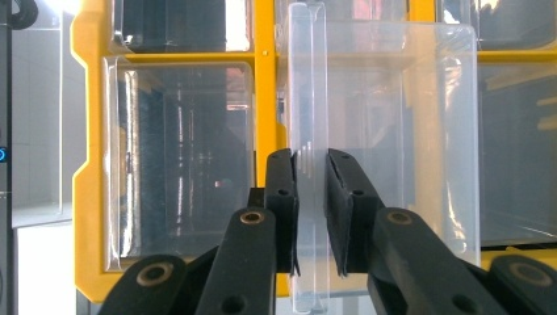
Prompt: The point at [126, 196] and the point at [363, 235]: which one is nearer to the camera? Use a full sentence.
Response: Comparing how far the point at [126, 196] and the point at [363, 235] are from the camera, the nearer is the point at [363, 235].

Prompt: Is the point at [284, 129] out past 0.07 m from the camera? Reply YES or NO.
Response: YES

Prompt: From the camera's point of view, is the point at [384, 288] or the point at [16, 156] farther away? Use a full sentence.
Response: Of the point at [16, 156] and the point at [384, 288], the more remote from the camera is the point at [16, 156].

